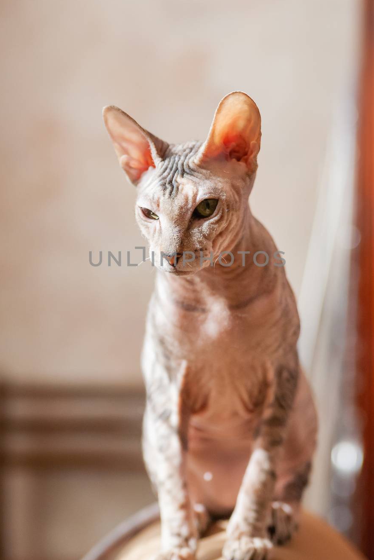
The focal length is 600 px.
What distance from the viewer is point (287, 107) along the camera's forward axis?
5.85ft

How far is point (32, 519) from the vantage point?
1.97 m

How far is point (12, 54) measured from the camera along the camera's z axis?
1.94 m

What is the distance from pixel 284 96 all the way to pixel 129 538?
1.44 meters

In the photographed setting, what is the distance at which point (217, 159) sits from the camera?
439mm

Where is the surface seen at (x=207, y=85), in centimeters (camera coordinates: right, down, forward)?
(6, -60, 182)

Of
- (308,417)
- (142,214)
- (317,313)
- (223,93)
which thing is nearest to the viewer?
(142,214)

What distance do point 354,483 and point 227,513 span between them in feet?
3.55

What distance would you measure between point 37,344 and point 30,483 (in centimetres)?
46

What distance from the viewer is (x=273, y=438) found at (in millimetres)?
500

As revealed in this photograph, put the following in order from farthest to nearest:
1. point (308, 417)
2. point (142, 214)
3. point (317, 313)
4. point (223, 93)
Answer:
point (223, 93) > point (317, 313) > point (308, 417) > point (142, 214)

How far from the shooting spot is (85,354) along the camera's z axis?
77.6 inches

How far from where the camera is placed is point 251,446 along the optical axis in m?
0.53

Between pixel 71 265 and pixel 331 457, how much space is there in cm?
100

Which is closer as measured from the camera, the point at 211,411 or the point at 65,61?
the point at 211,411

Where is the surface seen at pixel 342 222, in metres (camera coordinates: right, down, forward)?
(0.43, -0.16, 1.63)

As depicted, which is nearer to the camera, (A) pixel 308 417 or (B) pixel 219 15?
(A) pixel 308 417

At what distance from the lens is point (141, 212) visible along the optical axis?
0.44 m

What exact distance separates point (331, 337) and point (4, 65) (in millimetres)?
1368

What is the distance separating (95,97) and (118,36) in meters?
0.20

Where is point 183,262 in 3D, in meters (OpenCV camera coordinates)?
(0.00, -0.01, 0.41)

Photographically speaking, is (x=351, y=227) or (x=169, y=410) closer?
(x=169, y=410)

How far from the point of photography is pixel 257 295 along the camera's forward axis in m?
0.47
